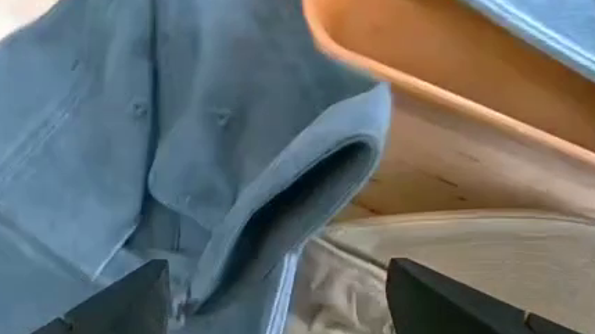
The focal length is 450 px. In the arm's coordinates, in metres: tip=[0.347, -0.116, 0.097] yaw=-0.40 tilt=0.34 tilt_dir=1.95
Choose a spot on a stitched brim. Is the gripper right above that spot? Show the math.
Stitched brim: pixel (555, 262)
Spot straight below the gripper: (303, 247)
Error right in the picture ≈ 0.099 m
Error up in the picture ≈ -0.018 m
Picture right, in the arm's axes = (cos(yaw), sin(yaw)) = (cos(-0.40), sin(-0.40)) = (0.921, -0.389)
Picture up, in the arm's axes = (-sin(yaw), cos(yaw)) = (0.389, 0.921)
Move = error right × picture right + error up × picture up = 0.099 × (0.921, -0.389) + (-0.018) × (0.389, 0.921) = (0.084, -0.055) m
New position = tip + move = (0.347, -0.116) + (0.084, -0.055) = (0.431, -0.171) m
Length of the move = √(0.084² + (-0.055)²) = 0.100 m
Lined up (within 0.02 m)? 0.100 ≥ 0.02, so no
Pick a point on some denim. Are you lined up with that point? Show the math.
Denim: pixel (154, 130)
Spot straight below the gripper: (303, 247)
Error right in the picture ≈ -0.073 m
Error up in the picture ≈ 0.037 m
Picture right, in the arm's axes = (cos(yaw), sin(yaw)) = (cos(-0.40), sin(-0.40)) = (0.921, -0.389)
Picture up, in the arm's axes = (-sin(yaw), cos(yaw)) = (0.389, 0.921)
Move = error right × picture right + error up × picture up = -0.073 × (0.921, -0.389) + 0.037 × (0.389, 0.921) = (-0.053, 0.062) m
New position = tip + move = (0.347, -0.116) + (-0.053, 0.062) = (0.294, -0.054) m
Length of the move = √((-0.053)² + 0.062²) = 0.082 m
Lined up (within 0.02 m)? 0.082 ≥ 0.02, so no
